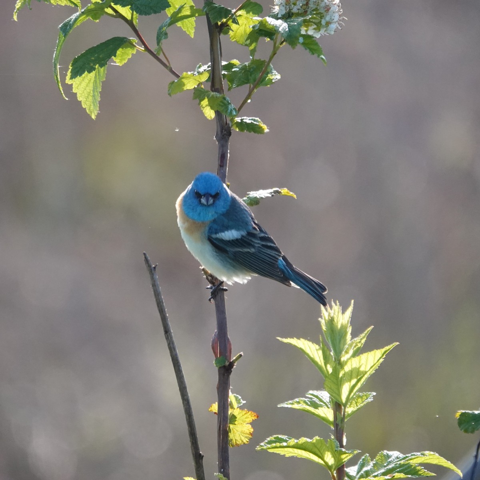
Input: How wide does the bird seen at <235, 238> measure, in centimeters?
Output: 4.5 centimeters
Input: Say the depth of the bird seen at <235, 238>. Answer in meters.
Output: 0.552 meters
